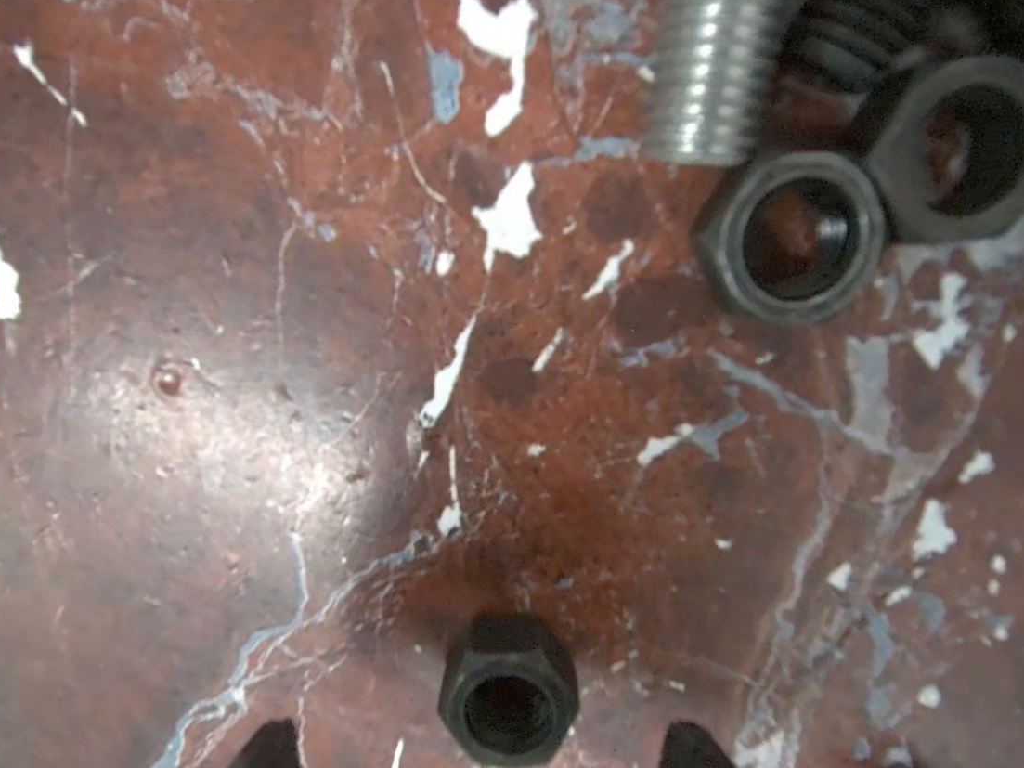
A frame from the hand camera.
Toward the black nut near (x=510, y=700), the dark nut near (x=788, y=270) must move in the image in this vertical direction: down.
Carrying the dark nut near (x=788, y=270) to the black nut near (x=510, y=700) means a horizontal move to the left in the frame.
